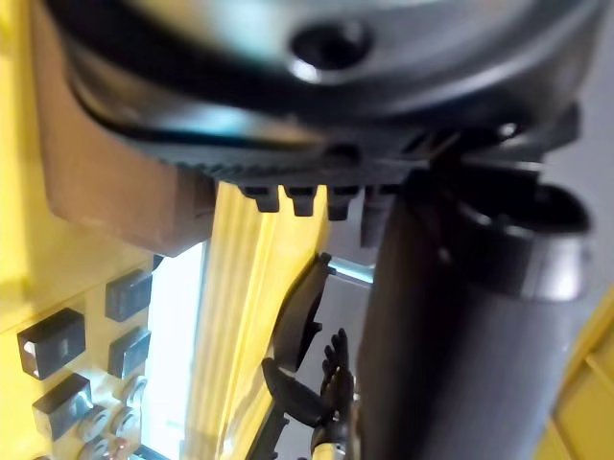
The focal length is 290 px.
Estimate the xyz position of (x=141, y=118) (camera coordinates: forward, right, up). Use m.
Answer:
(0.052, -0.032, 0.023)

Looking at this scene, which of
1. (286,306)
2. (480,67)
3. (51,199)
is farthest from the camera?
(51,199)

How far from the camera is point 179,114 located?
0.166 feet

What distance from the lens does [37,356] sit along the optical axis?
0.633 m

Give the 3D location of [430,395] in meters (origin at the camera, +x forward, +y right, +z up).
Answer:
(0.052, 0.020, -0.027)

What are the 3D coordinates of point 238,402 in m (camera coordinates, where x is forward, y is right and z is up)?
(0.353, -0.100, -0.193)

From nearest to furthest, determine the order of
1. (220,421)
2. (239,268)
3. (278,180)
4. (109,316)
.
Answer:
(278,180), (239,268), (220,421), (109,316)

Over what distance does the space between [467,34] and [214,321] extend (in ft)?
0.928

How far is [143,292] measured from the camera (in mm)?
907

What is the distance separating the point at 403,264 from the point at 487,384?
2.3 centimetres

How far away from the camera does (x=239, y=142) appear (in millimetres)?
56

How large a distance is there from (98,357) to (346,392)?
90.9 cm

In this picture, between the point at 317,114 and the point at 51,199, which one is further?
the point at 51,199

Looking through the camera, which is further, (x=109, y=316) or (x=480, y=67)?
(x=109, y=316)

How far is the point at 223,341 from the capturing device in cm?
28.5

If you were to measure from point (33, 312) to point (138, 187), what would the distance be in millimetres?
442

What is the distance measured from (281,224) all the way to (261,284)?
2.36 inches

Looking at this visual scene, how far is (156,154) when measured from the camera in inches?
2.43

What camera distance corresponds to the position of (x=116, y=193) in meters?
0.515

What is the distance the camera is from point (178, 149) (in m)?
0.059

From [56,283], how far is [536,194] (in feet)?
2.998

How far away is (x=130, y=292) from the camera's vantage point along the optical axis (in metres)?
0.869

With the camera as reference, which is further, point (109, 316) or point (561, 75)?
point (109, 316)
